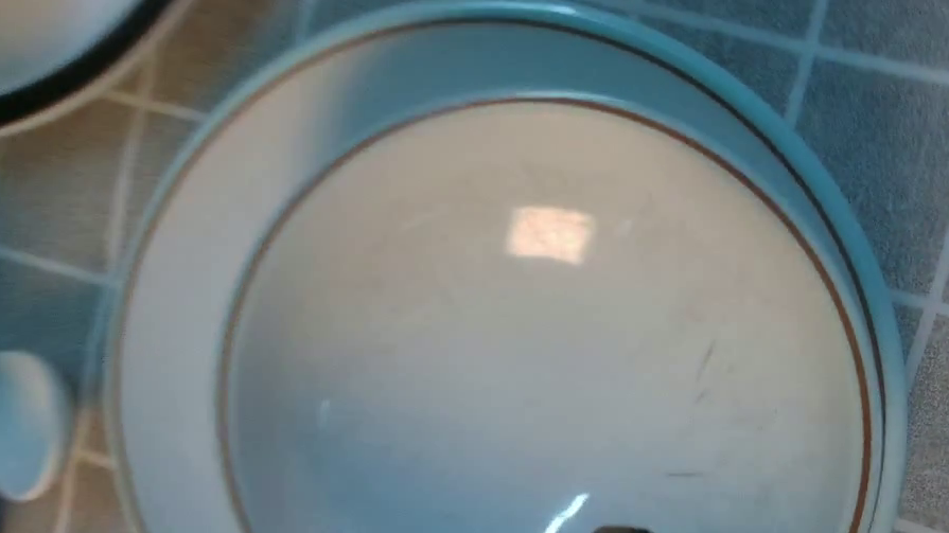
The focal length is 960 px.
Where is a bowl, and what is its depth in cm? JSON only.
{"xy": [507, 370], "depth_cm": 22.3}
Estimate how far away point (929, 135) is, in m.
0.209
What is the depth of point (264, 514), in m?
0.196
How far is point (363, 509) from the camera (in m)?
0.224
